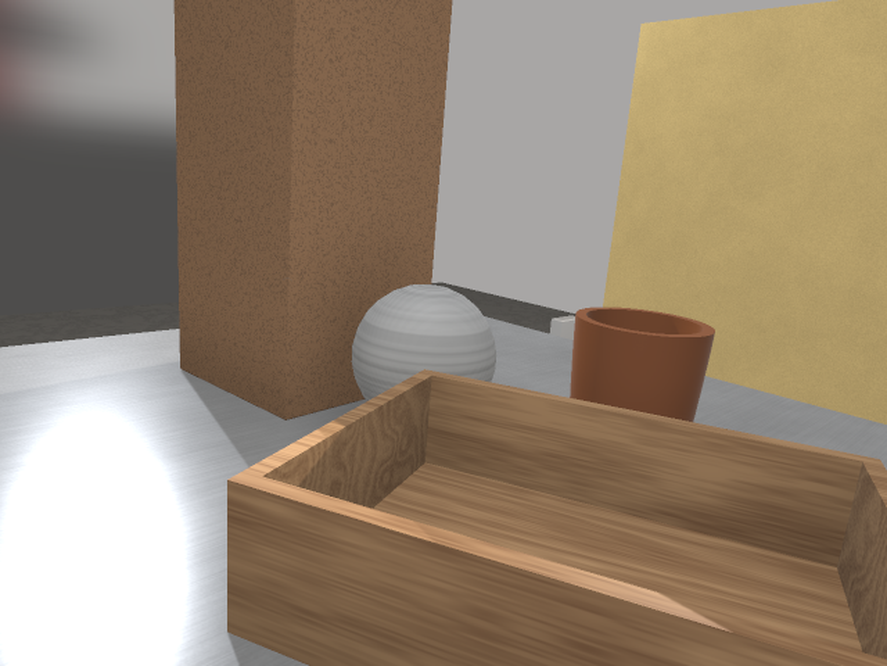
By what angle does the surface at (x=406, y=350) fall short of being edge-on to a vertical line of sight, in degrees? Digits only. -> 18
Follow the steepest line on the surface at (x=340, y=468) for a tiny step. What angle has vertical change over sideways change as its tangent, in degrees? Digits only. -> 90
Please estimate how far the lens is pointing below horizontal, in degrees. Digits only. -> 13
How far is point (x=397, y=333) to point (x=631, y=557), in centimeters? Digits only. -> 11.8
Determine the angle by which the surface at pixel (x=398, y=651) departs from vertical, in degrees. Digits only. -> 0
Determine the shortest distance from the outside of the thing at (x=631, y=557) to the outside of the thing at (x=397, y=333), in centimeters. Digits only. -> 1.4
